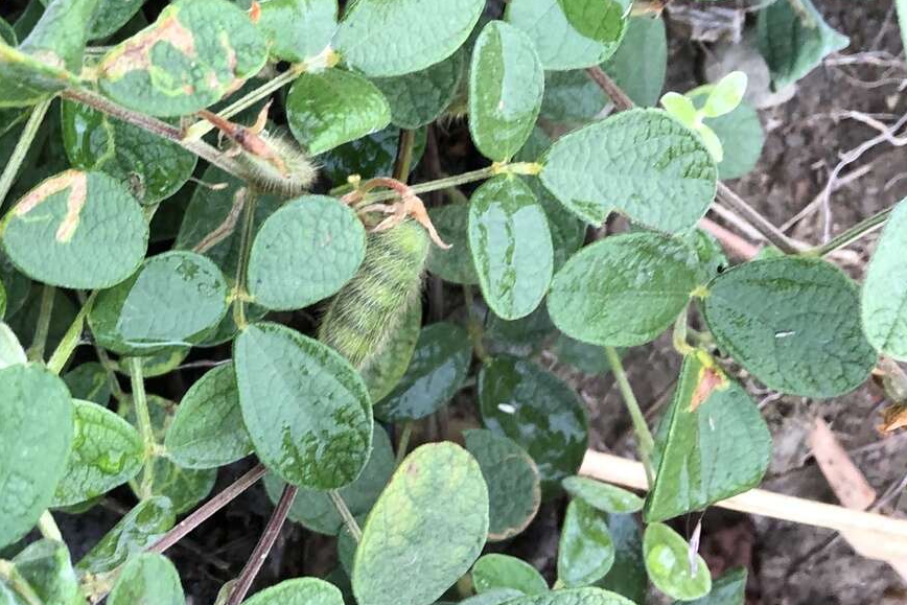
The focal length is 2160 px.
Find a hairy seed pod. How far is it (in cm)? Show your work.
Position in the image: (380, 306)
Edges: (372, 398), (402, 218)
Size in pixels = sqrt((402 - 372)^2 + (398 - 218)^2) = 182 px
Physical size ≈ 1.8 cm
Distance = focal length * physical size / size in pixels = 2160 * 1.8 / 182 = 21.4 cm
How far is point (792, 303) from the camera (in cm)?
21.4
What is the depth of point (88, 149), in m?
0.208
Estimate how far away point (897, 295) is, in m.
0.197
